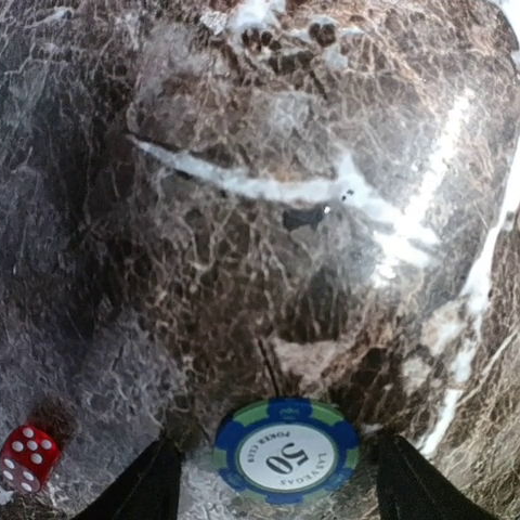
Tell me the sideways offset of the red die relative to the end effector.
=> left: 73 mm
Give me the in-plane correction for aiming the gripper at the chip.
=> right: 2 mm / up: 5 mm
depth from camera for the chip
=> 89 mm
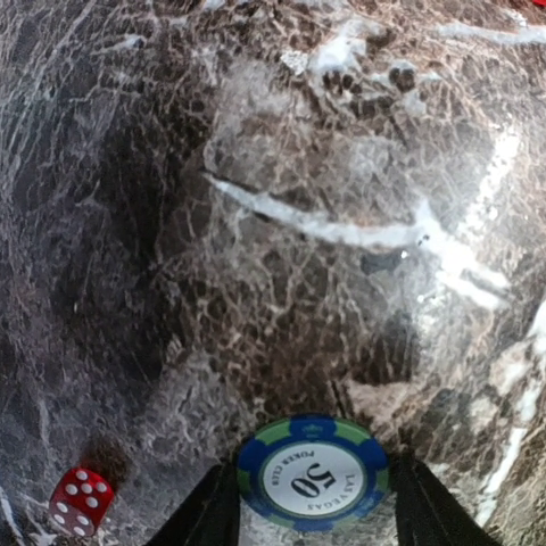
Tell me the sideways offset of the small red die located at (82, 497) relative to the end effector.
=> left: 66 mm
depth from camera for the small red die located at (82, 497)
=> 85 mm
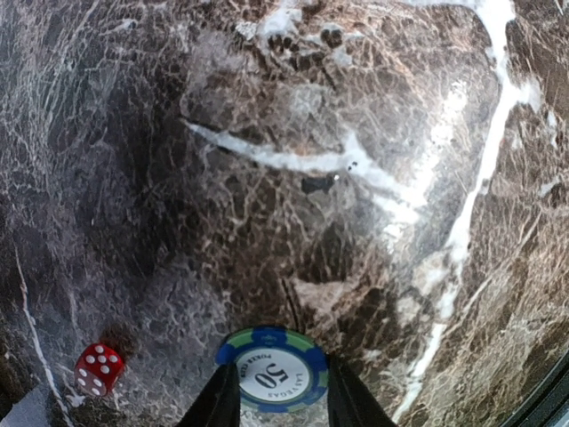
Tell me the sideways offset of the chip relative to the end effector.
=> left: 1 mm
depth from camera for the chip
=> 90 mm
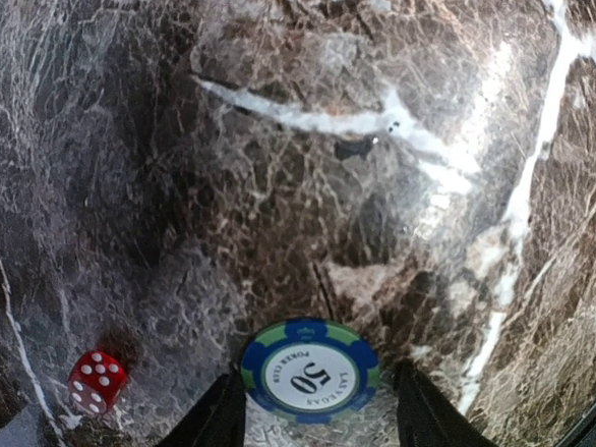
Tell me the sideways offset of the red die relative to the end effector.
=> left: 68 mm
depth from camera for the red die
=> 85 mm
